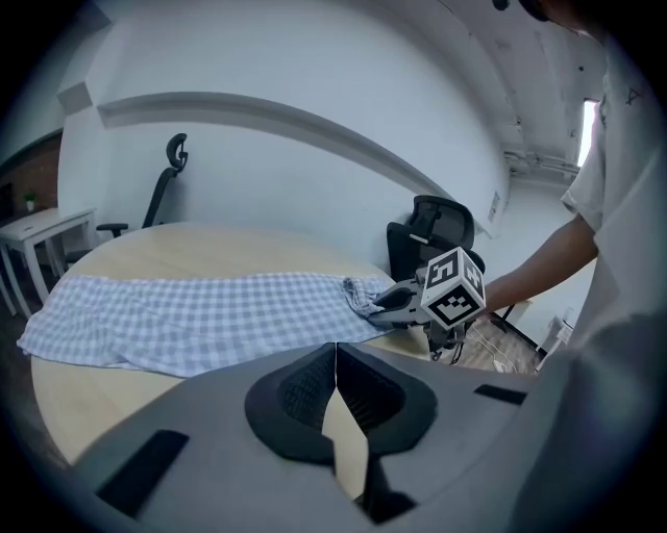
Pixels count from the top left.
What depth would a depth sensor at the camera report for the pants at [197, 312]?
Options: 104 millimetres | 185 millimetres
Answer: 185 millimetres
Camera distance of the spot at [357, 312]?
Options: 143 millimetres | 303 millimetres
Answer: 303 millimetres
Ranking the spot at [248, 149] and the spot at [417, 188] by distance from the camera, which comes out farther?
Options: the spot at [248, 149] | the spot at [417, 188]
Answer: the spot at [417, 188]
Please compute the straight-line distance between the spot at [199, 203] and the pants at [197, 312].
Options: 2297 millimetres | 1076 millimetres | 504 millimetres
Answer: 1076 millimetres
